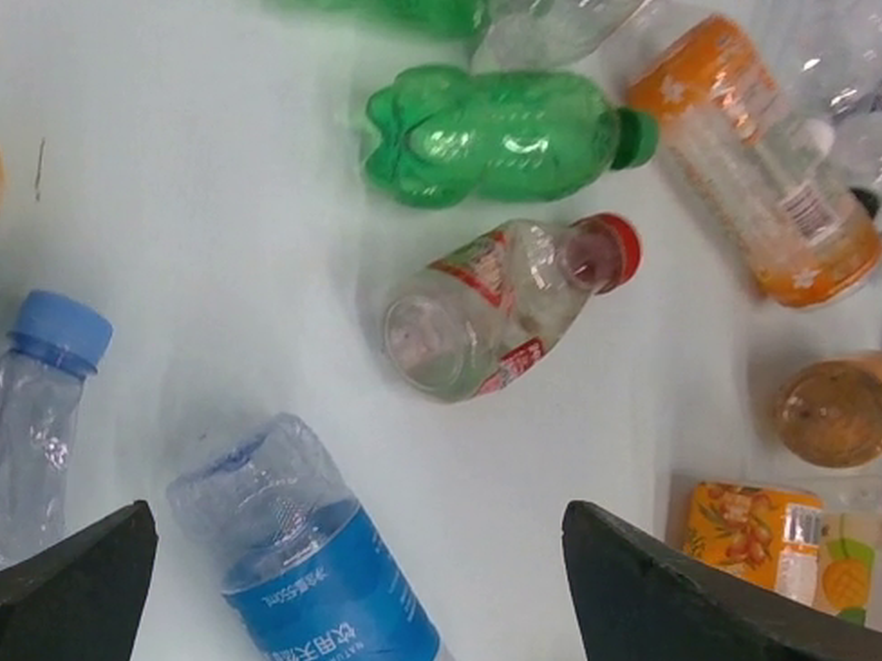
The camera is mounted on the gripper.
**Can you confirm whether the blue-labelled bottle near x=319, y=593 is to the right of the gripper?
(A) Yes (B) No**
(B)

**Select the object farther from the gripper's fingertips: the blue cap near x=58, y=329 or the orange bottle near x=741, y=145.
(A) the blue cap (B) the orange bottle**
(B)

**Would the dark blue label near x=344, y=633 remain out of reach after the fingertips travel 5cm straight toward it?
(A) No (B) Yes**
(B)

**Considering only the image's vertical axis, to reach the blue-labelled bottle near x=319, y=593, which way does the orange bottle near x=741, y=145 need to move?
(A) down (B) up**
(A)

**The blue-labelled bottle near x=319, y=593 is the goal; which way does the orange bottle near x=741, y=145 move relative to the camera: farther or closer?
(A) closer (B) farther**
(A)

